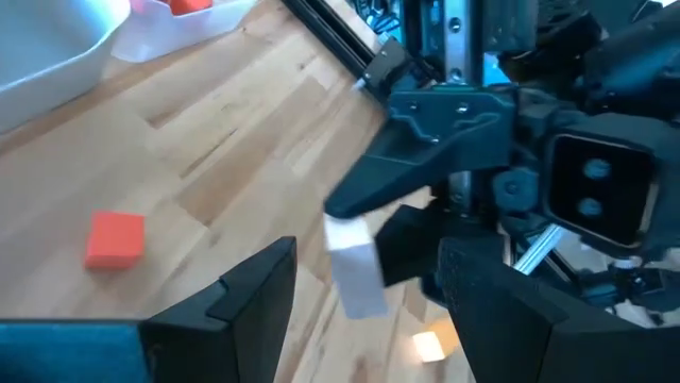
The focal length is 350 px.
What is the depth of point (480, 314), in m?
0.081
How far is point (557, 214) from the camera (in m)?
0.145
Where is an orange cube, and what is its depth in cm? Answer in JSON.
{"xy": [117, 235], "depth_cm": 22.7}
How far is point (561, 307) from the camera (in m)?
0.064
